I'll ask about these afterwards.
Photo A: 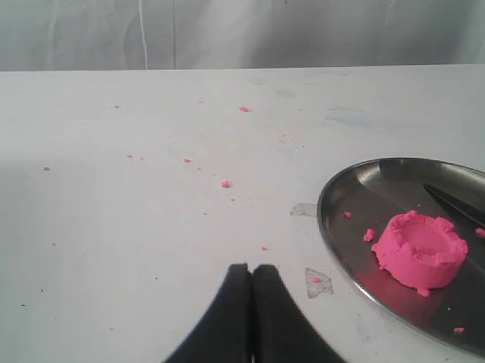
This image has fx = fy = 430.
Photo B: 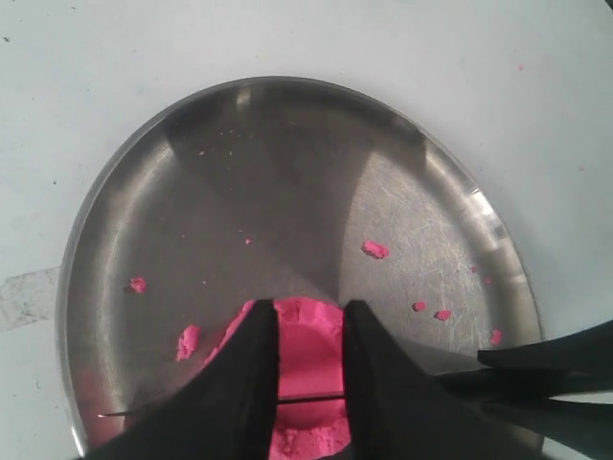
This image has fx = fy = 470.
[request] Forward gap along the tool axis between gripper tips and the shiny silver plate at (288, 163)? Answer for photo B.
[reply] 16.0 centimeters.
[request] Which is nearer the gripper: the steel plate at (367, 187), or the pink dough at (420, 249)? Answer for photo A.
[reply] The pink dough.
